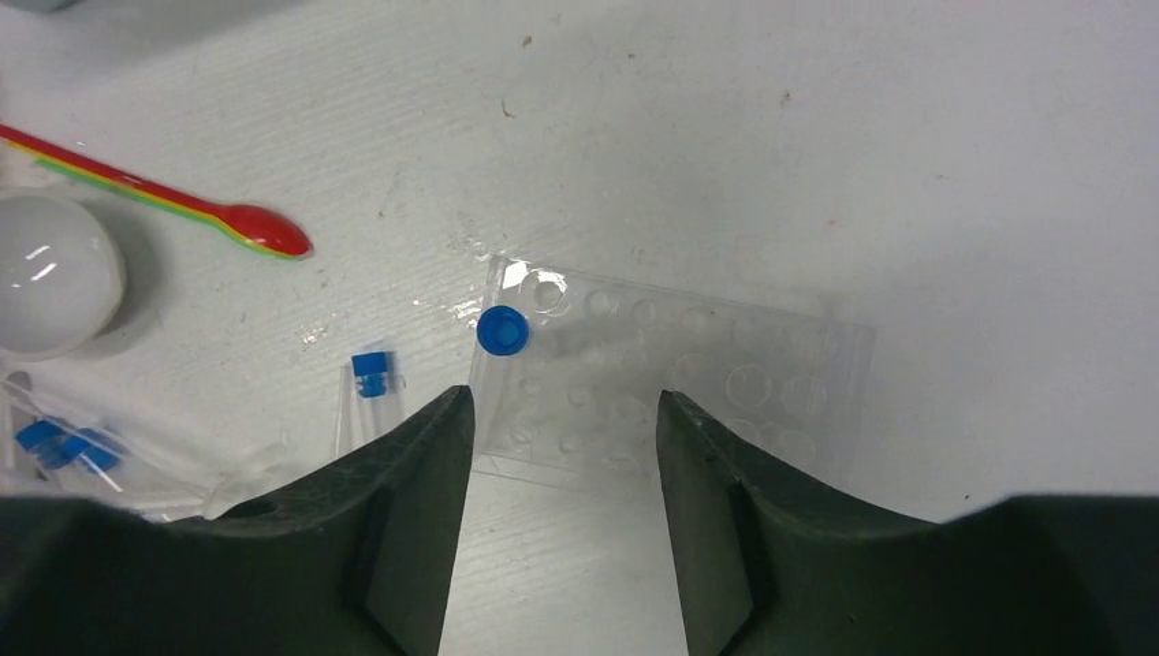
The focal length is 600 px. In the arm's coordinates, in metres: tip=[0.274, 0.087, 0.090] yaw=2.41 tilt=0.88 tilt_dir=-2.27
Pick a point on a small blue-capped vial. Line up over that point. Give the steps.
Small blue-capped vial: at (500, 331)
Where the gripper would land: (575, 374)
Offset right in the image ≈ -0.017 m
Offset up in the image ≈ 0.017 m
Image right, in the arm's axes = (cos(yaw), sin(yaw)) = (cos(2.41), sin(2.41)) = (-0.744, 0.668)
Image up, in the arm's axes = (-sin(yaw), cos(yaw)) = (-0.668, -0.744)
Move = offset right * image right + offset up * image up = -0.017 * (-0.744, 0.668) + 0.017 * (-0.668, -0.744) = (0.001, -0.024) m
Goal = tip + move = (0.274, 0.087) + (0.001, -0.024) = (0.275, 0.063) m
Length of the move = sqrt(0.001^2 + (-0.024)^2) = 0.024 m
Lined up before the move (within 0.02 m)? 0.024 >= 0.02, so no
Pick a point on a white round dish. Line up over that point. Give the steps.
White round dish: at (62, 269)
Where the gripper would land: (575, 374)
Offset right in the image ≈ -0.200 m
Offset up in the image ≈ 0.041 m
Image right, in the arm's axes = (cos(yaw), sin(yaw)) = (cos(2.41), sin(2.41)) = (-0.744, 0.668)
Image up, in the arm's axes = (-sin(yaw), cos(yaw)) = (-0.668, -0.744)
Move = offset right * image right + offset up * image up = -0.200 * (-0.744, 0.668) + 0.041 * (-0.668, -0.744) = (0.121, -0.164) m
Goal = tip + move = (0.274, 0.087) + (0.121, -0.164) = (0.395, -0.077) m
Length of the move = sqrt(0.121^2 + (-0.164)^2) = 0.204 m
Lined up before the move (within 0.02 m)? 0.204 >= 0.02, so no
